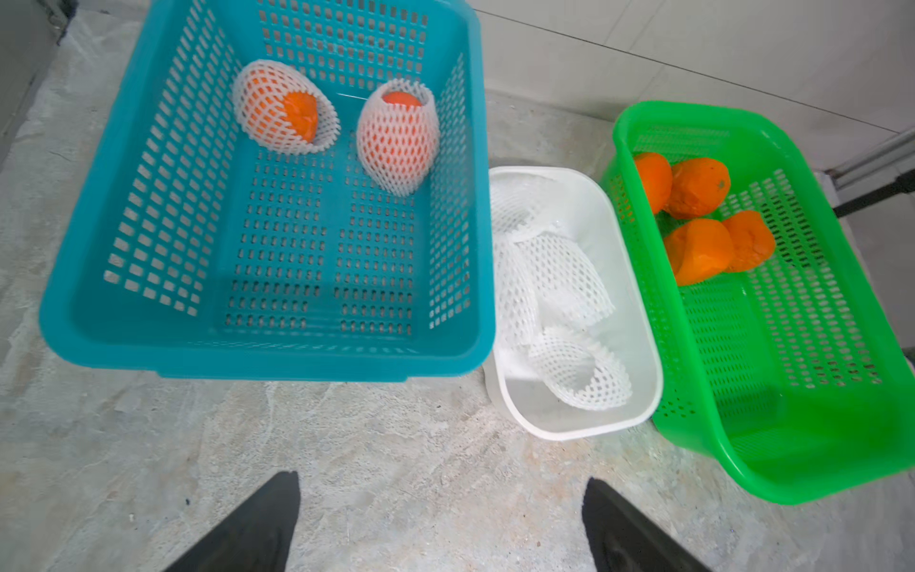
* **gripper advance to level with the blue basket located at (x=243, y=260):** 22 centimeters
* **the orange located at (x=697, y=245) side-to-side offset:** Right: 28 centimeters
